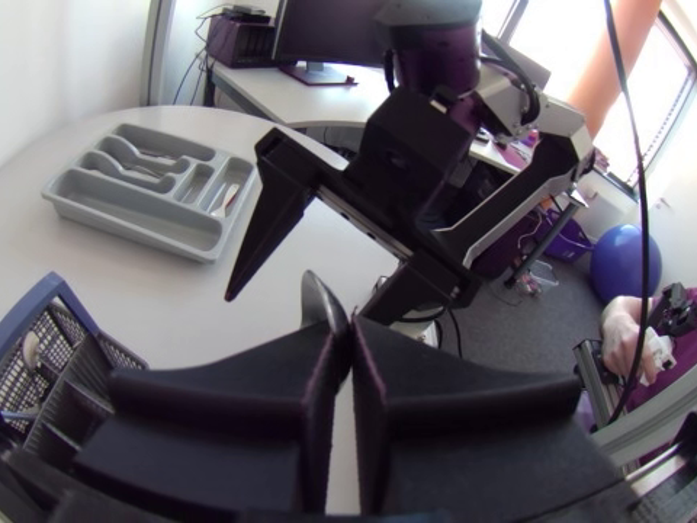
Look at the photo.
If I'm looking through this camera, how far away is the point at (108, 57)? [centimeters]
68.4
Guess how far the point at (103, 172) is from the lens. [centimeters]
49.8
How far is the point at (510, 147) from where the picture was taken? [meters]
1.588
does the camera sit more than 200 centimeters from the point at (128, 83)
no
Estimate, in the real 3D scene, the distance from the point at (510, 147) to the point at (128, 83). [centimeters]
185.0
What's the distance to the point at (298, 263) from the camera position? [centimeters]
54.8
